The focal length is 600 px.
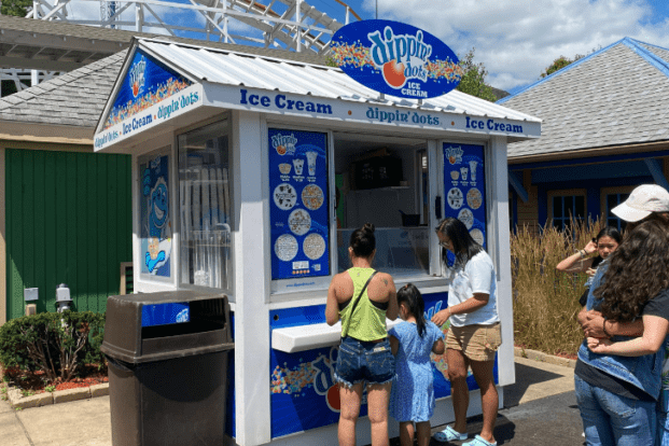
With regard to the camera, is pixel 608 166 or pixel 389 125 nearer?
pixel 389 125

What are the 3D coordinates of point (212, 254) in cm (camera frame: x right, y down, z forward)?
(-101, 26, 502)

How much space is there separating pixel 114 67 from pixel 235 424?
6.71 meters

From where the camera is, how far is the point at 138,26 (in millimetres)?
20267

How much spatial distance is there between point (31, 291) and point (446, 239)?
17.0 feet

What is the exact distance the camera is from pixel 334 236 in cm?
501

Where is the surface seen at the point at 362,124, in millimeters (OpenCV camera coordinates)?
(234, -818, 4950)

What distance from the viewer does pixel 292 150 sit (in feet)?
15.6

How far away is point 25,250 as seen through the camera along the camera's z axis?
727cm

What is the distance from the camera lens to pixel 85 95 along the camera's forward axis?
8.06 metres

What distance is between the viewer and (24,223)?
7274 mm

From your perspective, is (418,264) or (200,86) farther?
(418,264)

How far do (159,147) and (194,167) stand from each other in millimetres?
769

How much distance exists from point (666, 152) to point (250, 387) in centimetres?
701

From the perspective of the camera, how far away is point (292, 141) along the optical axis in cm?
477

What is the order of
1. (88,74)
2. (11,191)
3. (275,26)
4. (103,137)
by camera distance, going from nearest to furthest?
(103,137)
(11,191)
(88,74)
(275,26)

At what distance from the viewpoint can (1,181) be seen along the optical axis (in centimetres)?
715

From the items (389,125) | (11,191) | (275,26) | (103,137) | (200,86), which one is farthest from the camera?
(275,26)

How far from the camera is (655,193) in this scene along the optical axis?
274cm

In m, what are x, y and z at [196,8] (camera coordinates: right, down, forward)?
(-4.73, -7.39, 20.71)

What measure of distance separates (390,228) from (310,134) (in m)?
1.27

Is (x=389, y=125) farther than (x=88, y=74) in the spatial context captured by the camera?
No

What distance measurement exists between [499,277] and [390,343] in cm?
194
